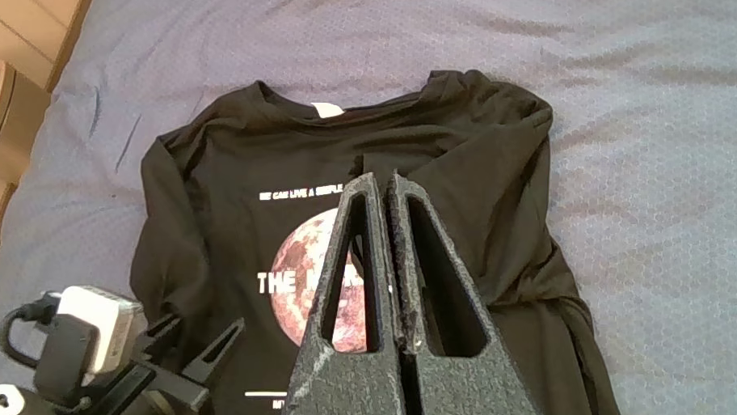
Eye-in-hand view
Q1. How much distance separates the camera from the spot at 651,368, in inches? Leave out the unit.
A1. 16.0

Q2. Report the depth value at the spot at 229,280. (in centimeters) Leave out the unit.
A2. 49.9

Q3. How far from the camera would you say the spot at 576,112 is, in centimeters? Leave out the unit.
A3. 49.2

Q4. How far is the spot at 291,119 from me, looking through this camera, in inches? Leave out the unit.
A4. 21.0

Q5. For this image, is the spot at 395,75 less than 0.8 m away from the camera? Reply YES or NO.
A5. YES.

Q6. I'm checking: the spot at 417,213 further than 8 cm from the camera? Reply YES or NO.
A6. YES.

